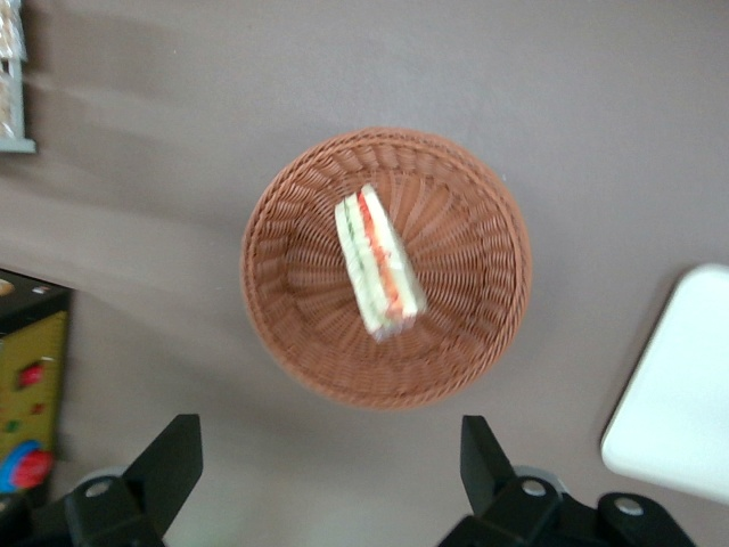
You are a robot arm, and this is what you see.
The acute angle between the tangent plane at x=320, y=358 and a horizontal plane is 52°.
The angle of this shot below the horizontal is 76°.
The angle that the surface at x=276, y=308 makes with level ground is 57°.
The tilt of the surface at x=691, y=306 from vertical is 87°.
